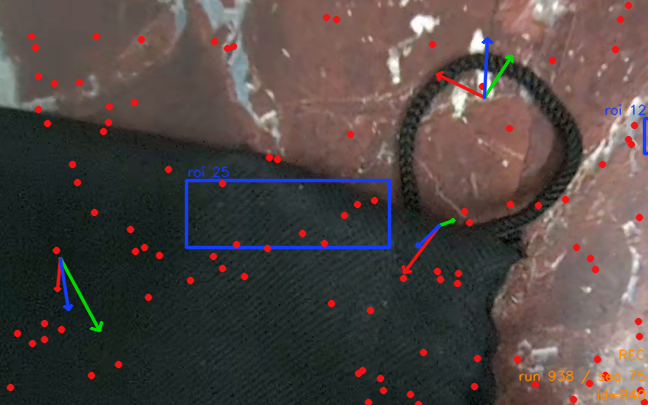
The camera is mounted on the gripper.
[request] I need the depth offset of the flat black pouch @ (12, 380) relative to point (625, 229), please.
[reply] 4 centimetres
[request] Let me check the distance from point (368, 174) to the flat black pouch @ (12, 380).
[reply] 9 centimetres
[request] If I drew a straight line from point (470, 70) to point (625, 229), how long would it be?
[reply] 4 centimetres
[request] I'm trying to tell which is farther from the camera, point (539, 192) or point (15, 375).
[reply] Point (15, 375)
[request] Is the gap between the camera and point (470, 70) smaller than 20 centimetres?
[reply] Yes
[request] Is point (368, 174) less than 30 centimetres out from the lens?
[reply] Yes
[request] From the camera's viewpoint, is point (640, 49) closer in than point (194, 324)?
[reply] Yes
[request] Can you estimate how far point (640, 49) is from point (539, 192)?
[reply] 3 centimetres
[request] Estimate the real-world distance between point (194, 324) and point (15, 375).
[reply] 5 centimetres
